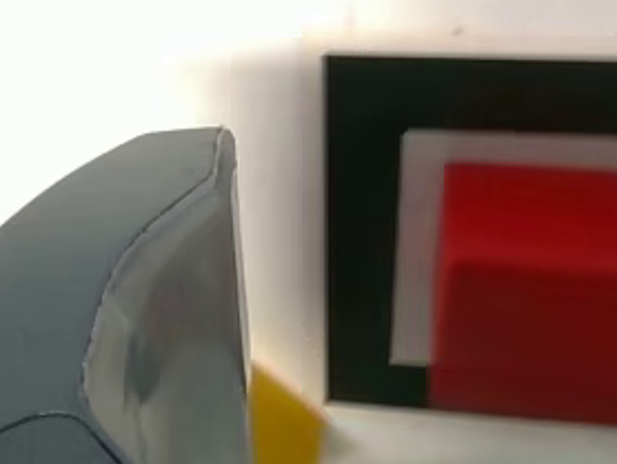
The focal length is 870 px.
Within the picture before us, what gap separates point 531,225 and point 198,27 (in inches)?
3.23

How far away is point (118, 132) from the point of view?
0.207 metres

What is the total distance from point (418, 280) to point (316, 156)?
0.043 m

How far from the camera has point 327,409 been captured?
0.824 ft

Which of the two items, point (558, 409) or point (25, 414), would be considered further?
point (558, 409)

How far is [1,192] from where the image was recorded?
0.725ft

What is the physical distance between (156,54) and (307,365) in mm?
97

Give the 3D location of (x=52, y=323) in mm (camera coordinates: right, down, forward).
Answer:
(-25, 9, 82)

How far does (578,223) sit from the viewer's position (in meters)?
0.182

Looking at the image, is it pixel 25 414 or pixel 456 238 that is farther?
pixel 456 238

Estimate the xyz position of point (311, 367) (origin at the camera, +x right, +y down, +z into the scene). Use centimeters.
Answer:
(0.1, 3.8, 24.3)

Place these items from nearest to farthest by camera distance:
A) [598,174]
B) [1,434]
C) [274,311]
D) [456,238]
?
[1,434] → [456,238] → [598,174] → [274,311]

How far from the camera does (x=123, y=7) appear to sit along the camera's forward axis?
0.618 ft

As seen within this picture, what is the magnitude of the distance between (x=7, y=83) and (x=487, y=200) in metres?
0.115

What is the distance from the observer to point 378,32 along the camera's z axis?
0.607 ft

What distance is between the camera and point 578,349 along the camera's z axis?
0.178 metres

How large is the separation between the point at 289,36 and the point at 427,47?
0.096 ft

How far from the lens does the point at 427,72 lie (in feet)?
0.620

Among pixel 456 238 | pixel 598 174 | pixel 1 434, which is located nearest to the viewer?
pixel 1 434

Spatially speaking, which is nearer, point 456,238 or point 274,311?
point 456,238

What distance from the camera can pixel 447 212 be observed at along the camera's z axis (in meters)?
0.186

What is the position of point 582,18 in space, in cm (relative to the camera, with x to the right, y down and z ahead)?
(5.5, -4.3, 17.9)

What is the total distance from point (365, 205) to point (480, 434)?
3.21 inches
